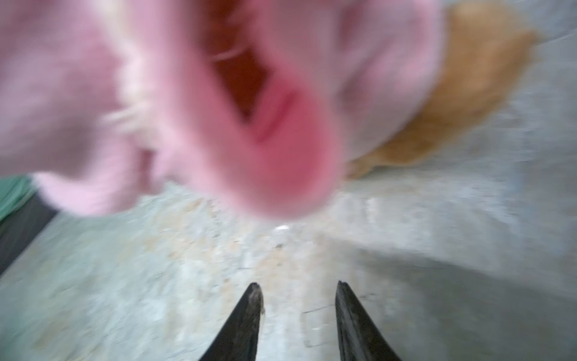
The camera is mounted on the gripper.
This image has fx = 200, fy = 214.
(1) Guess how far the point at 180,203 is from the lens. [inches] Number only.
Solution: 11.1
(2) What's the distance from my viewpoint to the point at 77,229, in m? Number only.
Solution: 0.383
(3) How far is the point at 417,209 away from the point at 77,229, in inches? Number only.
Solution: 22.0
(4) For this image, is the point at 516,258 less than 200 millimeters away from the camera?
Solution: Yep
